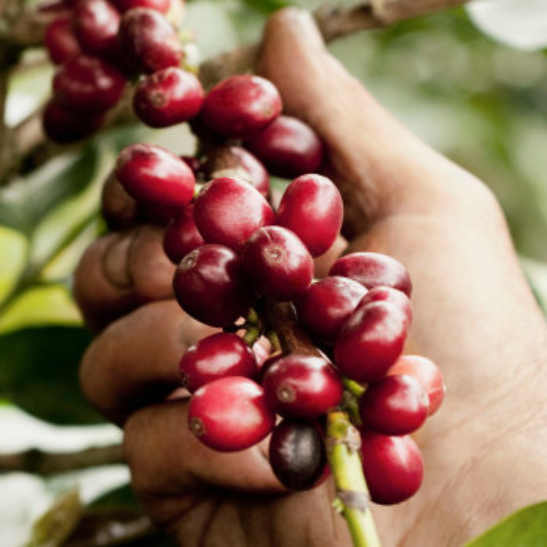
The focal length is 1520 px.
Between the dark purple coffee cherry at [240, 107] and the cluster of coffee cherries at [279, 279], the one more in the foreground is the cluster of coffee cherries.
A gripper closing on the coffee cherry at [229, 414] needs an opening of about 1.3 cm.
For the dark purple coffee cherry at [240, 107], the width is 1.2 cm.
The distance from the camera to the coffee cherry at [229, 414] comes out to 24.0 cm.
